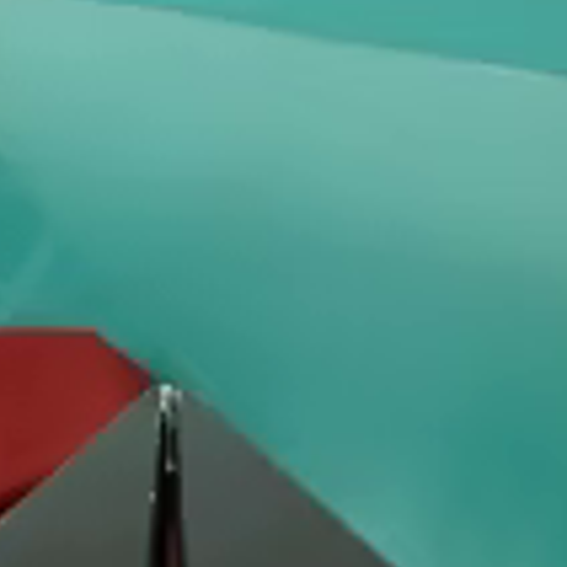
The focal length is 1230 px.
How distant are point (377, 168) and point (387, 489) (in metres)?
0.21

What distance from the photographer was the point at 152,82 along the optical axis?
0.85 meters

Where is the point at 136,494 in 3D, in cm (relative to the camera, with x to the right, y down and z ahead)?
(-1.6, 2.3, 13.1)

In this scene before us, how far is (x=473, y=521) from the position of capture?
63.3 cm

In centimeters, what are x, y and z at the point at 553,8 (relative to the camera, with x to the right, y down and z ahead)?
(16.7, -17.3, 79.8)

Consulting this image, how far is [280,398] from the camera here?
69.4cm

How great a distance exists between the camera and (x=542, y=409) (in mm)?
656

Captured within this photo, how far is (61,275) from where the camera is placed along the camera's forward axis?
0.78 metres

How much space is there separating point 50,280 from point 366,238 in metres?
0.20

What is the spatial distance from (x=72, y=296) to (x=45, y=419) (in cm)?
13.7

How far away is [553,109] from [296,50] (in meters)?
0.17

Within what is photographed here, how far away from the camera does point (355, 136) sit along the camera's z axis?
30.72 inches

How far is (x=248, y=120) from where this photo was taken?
809 mm

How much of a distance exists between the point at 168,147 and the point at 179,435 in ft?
2.22

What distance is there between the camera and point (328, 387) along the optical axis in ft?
2.26

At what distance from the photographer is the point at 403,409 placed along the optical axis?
673 mm

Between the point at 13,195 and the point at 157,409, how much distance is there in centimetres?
69.2

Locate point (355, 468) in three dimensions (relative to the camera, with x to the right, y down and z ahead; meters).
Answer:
(0.037, 0.097, 0.661)
